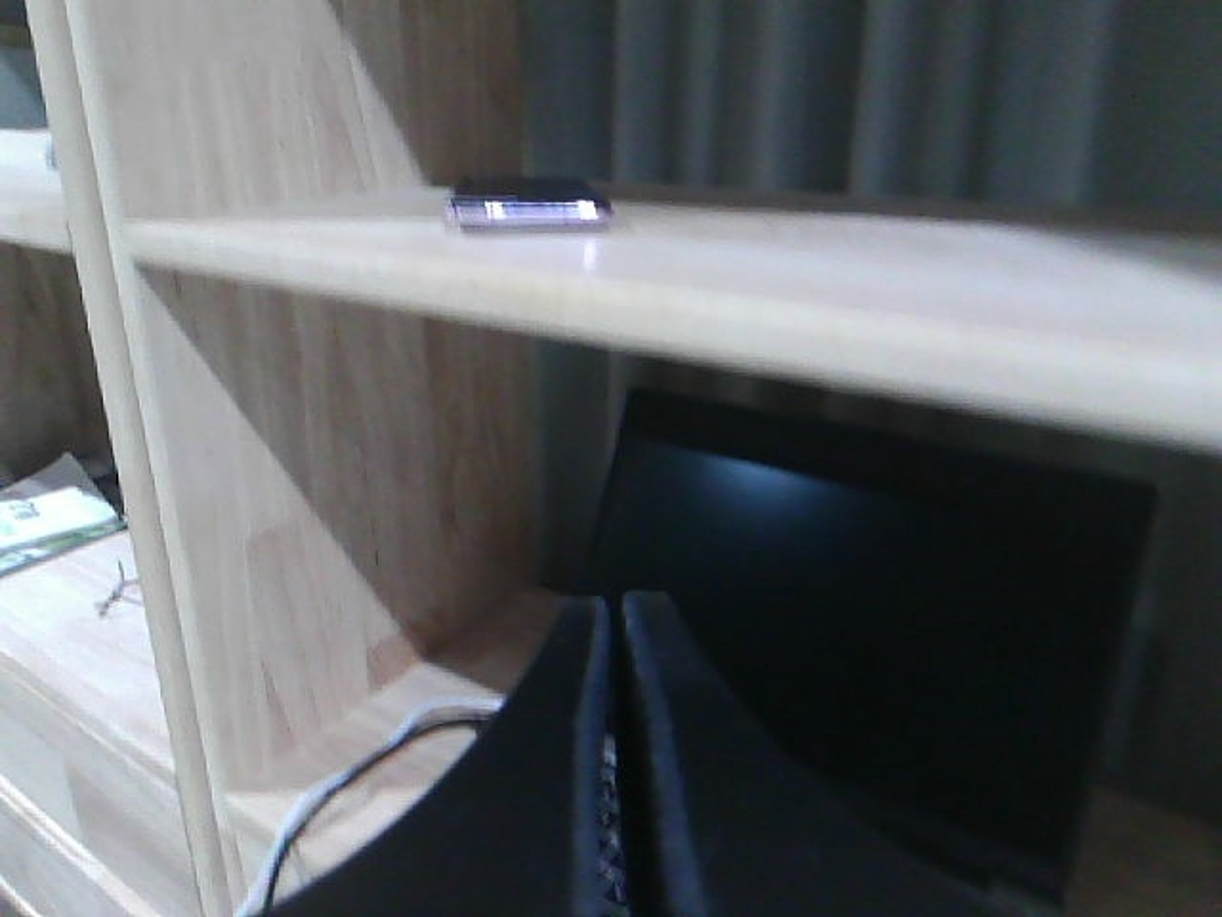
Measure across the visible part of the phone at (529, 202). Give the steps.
True span: about 7.0 cm
Edges: (449, 202), (608, 202)
Span in pixels = 608 - 449 = 159 px
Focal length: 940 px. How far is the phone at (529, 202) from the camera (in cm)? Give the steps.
Depth = focal length * true span / span in pixels = 940 * 7.0 / 159 = 41.4 cm
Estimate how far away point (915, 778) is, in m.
0.50
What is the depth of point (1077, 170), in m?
0.53
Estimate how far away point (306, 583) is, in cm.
57.3
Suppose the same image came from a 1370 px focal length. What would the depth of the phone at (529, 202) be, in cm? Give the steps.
Depth = focal length * true span / span in pixels = 1370 * 7.0 / 159 = 60.3 cm
